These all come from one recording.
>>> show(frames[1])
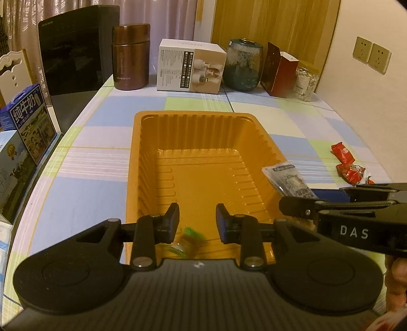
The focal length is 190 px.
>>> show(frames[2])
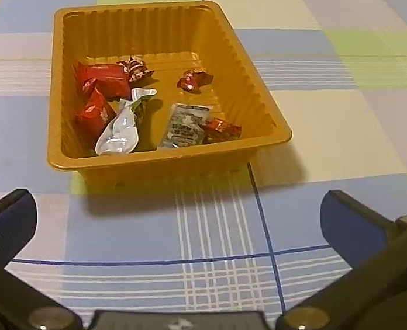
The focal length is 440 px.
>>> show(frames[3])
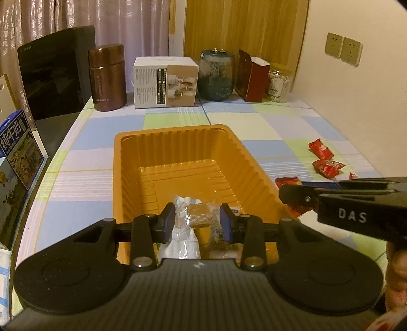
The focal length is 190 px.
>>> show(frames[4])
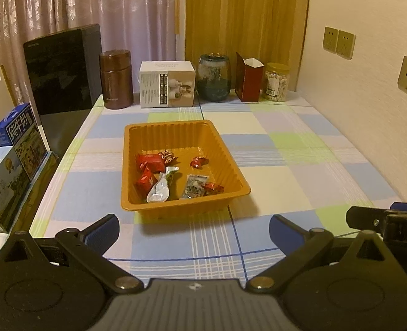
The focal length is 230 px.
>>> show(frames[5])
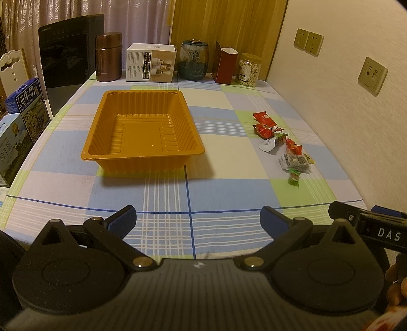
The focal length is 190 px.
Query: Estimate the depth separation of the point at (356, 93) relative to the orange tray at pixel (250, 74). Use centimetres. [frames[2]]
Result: Estimated 8.4 cm.
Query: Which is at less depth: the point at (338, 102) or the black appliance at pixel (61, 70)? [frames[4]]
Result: The point at (338, 102), by the look of it.
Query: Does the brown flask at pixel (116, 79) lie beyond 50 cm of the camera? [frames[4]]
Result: Yes.
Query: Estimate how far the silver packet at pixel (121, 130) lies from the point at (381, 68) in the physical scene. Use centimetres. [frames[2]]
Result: About 37.7 cm apart.
